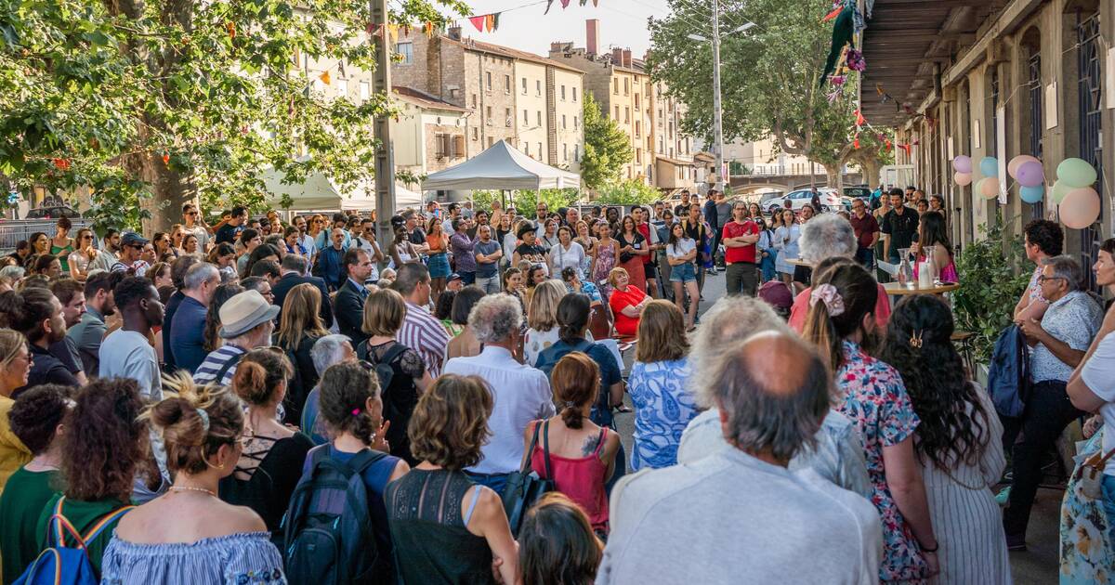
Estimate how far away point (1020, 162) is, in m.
10.31
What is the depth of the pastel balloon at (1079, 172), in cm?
806.2
